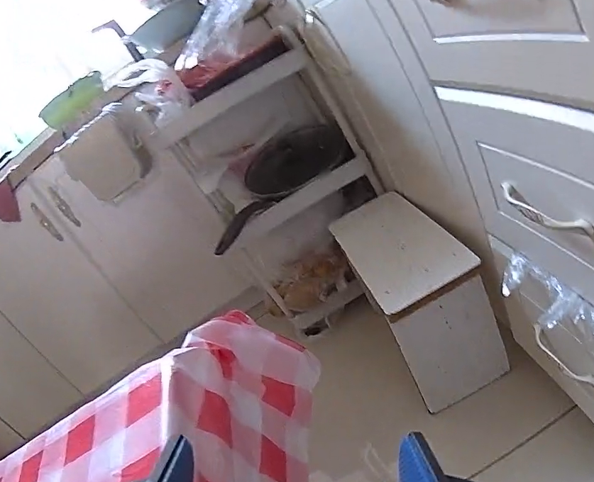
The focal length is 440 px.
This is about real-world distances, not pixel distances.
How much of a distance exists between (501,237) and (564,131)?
25.2 cm

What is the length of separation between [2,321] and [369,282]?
3.719 feet

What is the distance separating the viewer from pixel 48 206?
3.473ft

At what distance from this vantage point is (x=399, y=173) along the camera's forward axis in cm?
84.5

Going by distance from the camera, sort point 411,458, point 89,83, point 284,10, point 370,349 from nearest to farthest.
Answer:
point 411,458 < point 284,10 < point 370,349 < point 89,83

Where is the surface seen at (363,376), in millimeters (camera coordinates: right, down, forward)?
(141, 281, 876)

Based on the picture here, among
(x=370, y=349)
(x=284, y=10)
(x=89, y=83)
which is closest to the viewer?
(x=284, y=10)

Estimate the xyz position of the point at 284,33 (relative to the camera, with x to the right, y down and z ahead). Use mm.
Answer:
(-26, -445, 854)

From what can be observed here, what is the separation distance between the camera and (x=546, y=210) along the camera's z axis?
0.390m

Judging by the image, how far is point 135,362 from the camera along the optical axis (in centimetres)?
128.4

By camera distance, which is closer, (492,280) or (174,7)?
(492,280)

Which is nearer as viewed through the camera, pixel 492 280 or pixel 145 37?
pixel 492 280

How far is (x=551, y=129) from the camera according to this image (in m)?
0.321

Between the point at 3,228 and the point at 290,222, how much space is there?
31.95 inches

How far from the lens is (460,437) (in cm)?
64.4

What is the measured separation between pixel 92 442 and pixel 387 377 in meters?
0.604

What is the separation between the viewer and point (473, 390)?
0.709m

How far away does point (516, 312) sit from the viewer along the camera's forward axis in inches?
23.54

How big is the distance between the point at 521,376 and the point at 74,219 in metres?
1.129

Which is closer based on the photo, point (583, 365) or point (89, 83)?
point (583, 365)

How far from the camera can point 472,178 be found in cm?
53.7

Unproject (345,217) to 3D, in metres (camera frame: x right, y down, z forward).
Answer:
(0.103, -0.053, 0.942)

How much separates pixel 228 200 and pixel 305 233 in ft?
0.739
